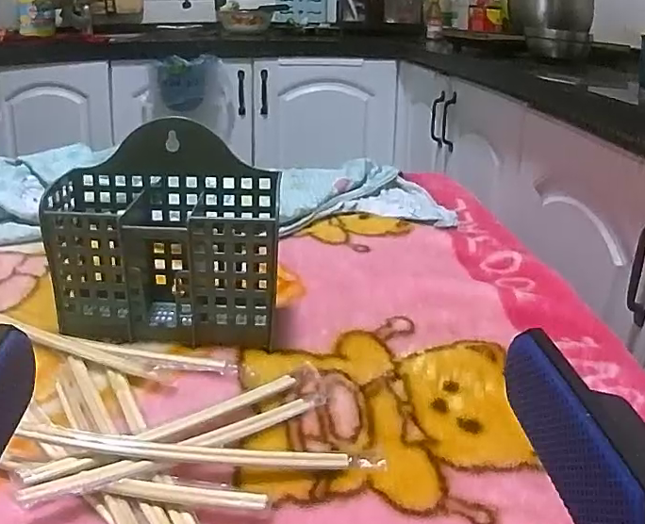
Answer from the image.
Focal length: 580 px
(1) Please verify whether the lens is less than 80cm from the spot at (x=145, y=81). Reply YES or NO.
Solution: NO
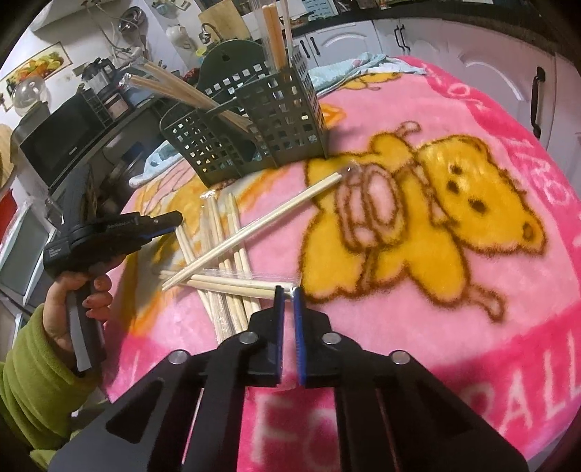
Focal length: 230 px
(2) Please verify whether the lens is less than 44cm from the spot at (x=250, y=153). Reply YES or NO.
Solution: YES
